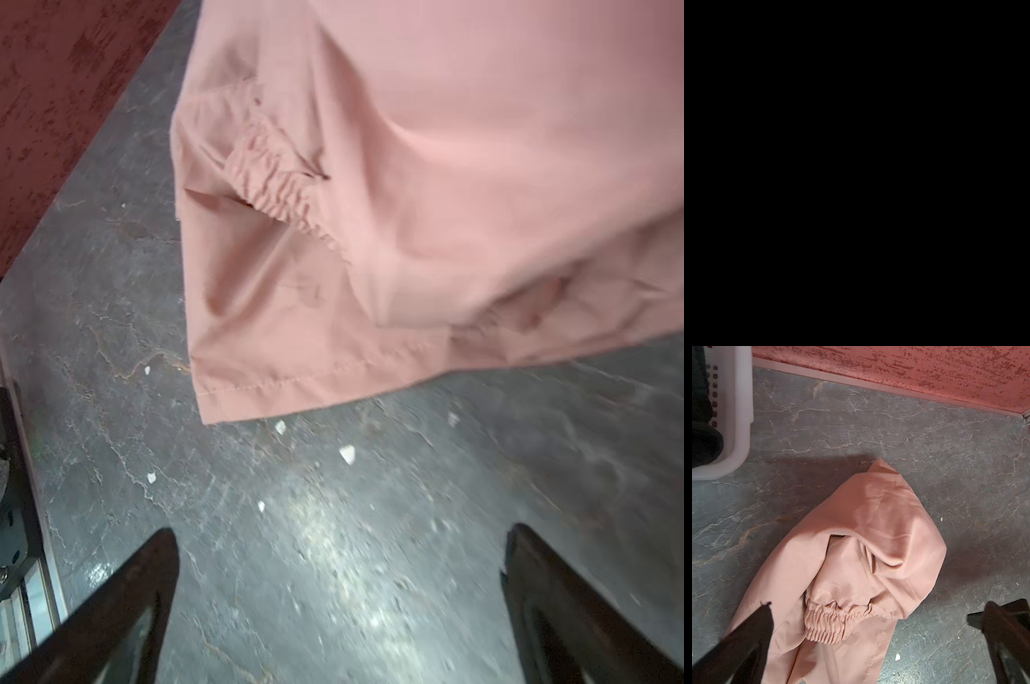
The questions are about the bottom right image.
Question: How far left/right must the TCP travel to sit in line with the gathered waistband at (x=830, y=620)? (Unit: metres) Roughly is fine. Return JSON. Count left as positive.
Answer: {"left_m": 0.05}

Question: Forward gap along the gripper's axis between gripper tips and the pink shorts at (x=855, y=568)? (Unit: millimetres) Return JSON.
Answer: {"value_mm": 109}

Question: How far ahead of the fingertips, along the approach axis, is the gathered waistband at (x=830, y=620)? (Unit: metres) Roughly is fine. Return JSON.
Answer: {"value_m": 0.09}

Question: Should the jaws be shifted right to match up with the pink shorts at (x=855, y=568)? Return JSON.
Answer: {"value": false}

